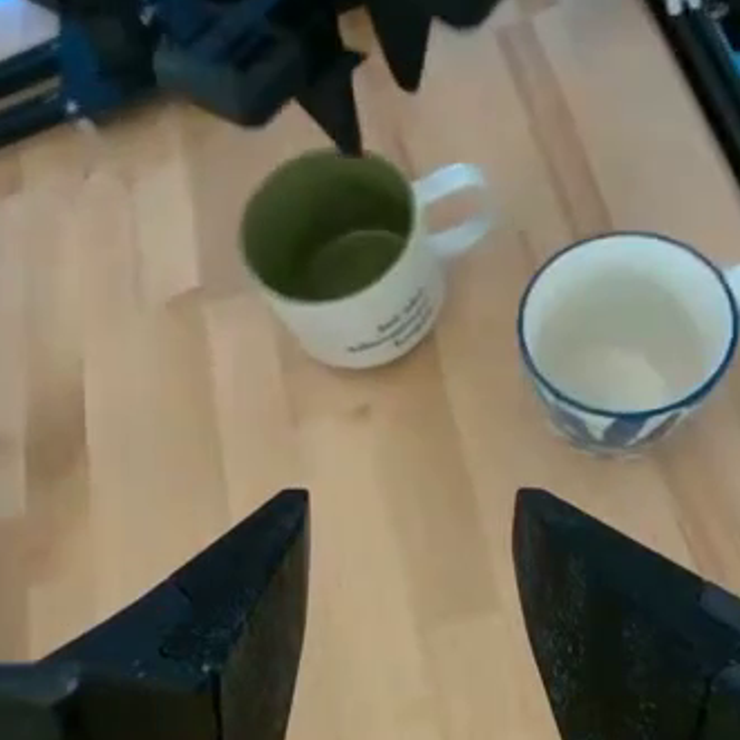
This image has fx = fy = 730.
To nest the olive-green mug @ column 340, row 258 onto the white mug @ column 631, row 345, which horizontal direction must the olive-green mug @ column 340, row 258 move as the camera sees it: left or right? right
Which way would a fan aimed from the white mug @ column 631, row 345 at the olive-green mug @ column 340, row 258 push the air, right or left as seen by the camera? left
